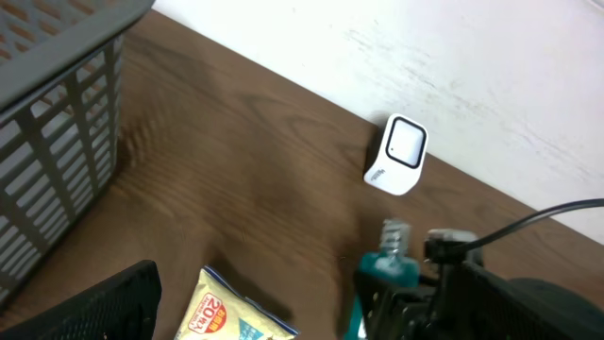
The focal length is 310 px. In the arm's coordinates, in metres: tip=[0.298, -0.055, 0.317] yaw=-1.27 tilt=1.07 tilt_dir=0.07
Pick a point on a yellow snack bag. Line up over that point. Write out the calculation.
Yellow snack bag: pixel (225, 316)
Going straight down, the gripper lands at: (189, 338)
Gap right in the image ≈ 0.027 m
Gap up in the image ≈ 0.019 m
Image right, in the arm's axes = (cos(yaw), sin(yaw)) = (cos(-1.27), sin(-1.27)) = (0.296, -0.955)
Image up, in the arm's axes = (-sin(yaw), cos(yaw)) = (0.955, 0.296)
Move = gap right · image right + gap up · image up = 0.027 · (0.296, -0.955) + 0.019 · (0.955, 0.296) = (0.026, -0.020) m
New position = tip + move = (0.298, -0.055) + (0.026, -0.020) = (0.324, -0.075) m
Length of the move = √(0.026² + (-0.020)²) = 0.033 m
Already lined up (within 0.02 m)? 0.033 ≥ 0.02, so no
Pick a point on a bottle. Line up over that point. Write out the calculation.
Bottle: pixel (387, 264)
Going straight down, the gripper lands at: (189, 338)
Gap right in the image ≈ 0.188 m
Gap up in the image ≈ 0.075 m
Image right, in the arm's axes = (cos(yaw), sin(yaw)) = (cos(-1.27), sin(-1.27)) = (0.296, -0.955)
Image up, in the arm's axes = (-sin(yaw), cos(yaw)) = (0.955, 0.296)
Move = gap right · image right + gap up · image up = 0.188 · (0.296, -0.955) + 0.075 · (0.955, 0.296) = (0.127, -0.157) m
New position = tip + move = (0.298, -0.055) + (0.127, -0.157) = (0.425, -0.212) m
Length of the move = √(0.127² + (-0.157)²) = 0.202 m
Already lined up (within 0.02 m)? 0.202 ≥ 0.02, so no
